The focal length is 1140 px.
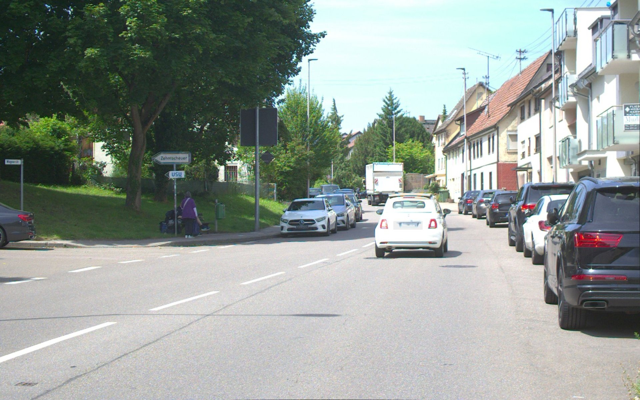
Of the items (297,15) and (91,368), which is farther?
(297,15)

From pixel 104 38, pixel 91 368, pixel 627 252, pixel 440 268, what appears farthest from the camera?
pixel 104 38

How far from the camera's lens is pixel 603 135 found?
46.4 m

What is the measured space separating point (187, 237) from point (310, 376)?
28.4 m

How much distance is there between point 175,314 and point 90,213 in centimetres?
2660

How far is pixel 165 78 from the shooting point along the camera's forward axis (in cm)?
4281

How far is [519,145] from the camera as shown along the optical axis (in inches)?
2940

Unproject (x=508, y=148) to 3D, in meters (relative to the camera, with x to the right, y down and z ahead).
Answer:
(12.50, -3.07, 74.79)

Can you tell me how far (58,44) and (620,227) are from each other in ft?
96.1

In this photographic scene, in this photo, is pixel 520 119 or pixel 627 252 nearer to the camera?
pixel 627 252

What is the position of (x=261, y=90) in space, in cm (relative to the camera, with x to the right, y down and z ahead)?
(-204, -378, 4133)

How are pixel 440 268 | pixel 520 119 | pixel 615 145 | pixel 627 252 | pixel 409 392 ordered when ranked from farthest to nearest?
pixel 520 119
pixel 615 145
pixel 440 268
pixel 627 252
pixel 409 392

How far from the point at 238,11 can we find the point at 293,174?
33.9 meters

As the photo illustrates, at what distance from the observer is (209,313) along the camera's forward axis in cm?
1435

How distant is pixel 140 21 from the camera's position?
35.6 meters

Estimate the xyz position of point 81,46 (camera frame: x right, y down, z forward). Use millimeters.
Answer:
(-7772, -4899, 37573)

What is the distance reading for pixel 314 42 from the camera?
165 feet

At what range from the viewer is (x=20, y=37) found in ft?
135

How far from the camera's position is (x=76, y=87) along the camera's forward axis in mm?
38836

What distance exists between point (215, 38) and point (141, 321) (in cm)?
2515

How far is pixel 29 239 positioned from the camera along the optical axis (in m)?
32.4

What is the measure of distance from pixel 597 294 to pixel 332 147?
63.1 metres

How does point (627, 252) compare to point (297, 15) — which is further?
point (297, 15)
